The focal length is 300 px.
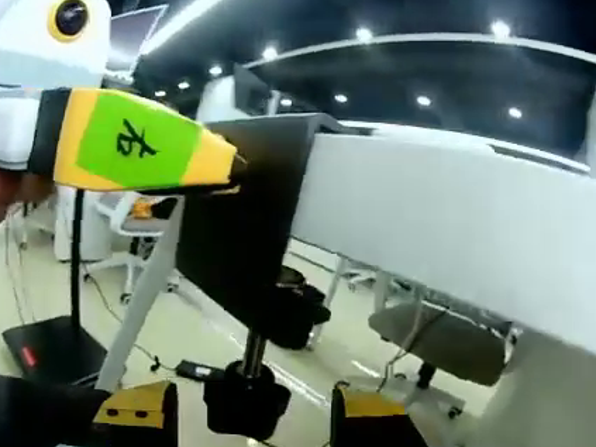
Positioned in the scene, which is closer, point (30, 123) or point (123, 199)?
point (30, 123)

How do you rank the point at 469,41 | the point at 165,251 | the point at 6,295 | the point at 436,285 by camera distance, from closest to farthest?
the point at 436,285 < the point at 165,251 < the point at 6,295 < the point at 469,41

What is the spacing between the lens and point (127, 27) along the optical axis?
0.572 metres

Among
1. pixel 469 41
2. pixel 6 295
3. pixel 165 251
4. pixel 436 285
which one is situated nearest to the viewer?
pixel 436 285

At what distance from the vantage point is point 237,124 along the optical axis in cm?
7.9

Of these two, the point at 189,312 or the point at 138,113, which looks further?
the point at 189,312

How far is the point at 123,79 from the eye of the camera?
1.822 feet

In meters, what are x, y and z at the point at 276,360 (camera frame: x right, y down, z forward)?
(-0.084, 0.619, 1.249)

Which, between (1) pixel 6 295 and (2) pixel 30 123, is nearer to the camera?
(2) pixel 30 123

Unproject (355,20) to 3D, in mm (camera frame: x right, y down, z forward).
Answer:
(729, -2308, 2781)

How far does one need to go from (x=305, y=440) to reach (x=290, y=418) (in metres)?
0.117

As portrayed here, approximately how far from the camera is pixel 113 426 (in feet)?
0.189

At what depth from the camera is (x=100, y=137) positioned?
5.7 centimetres

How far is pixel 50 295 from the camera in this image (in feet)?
3.781

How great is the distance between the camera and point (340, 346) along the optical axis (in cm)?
152.0

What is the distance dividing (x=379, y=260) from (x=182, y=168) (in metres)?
0.046

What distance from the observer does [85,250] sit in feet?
5.076

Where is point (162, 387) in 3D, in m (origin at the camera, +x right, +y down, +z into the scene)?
(-0.047, 0.059, 0.087)

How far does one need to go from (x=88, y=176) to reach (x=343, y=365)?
1.463 m

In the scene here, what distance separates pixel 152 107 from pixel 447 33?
11.502 ft

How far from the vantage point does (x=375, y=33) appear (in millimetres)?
2892

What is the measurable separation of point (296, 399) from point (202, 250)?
43.91 inches

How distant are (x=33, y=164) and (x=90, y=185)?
29 mm
